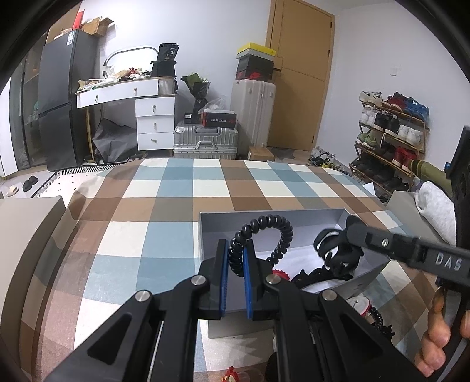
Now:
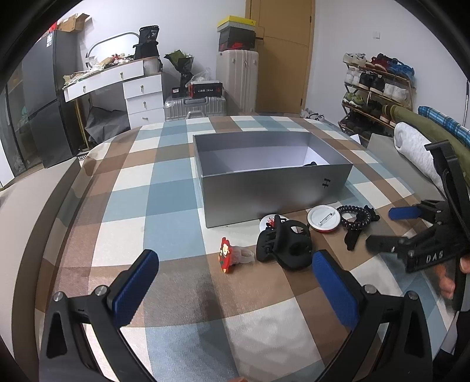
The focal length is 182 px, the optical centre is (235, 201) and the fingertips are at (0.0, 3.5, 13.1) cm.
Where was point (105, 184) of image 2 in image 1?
[90, 240]
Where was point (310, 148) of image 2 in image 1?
[339, 225]
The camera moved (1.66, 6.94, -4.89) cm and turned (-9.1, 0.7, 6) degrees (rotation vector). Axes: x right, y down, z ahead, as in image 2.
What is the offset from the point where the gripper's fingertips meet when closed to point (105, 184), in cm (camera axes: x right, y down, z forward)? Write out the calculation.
Match in image 1: (90, 240)
Lens distortion: too large to triangulate
Depth by eye ≈ 23.7 cm
Right of the camera ≈ -20.9 cm
Down from the camera ≈ -2.6 cm
Offset = (right, down, depth) − fingertips = (-20.9, -2.6, 23.7) − (0.0, 3.5, 13.1) = (-20.9, -6.1, 10.6) cm
If I closed now, would that point be between the fingertips? no
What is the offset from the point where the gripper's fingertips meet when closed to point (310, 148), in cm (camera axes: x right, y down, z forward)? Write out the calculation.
Match in image 1: (339, 225)
Lens distortion: too large to triangulate
Depth by eye ≈ 26.2 cm
Right of the camera ≈ 12.0 cm
Down from the camera ≈ -8.4 cm
Offset = (right, down, depth) − fingertips = (12.0, -8.4, 26.2) − (0.0, 3.5, 13.1) = (12.0, -11.9, 13.1) cm
If I closed now, would that point be between the fingertips? no
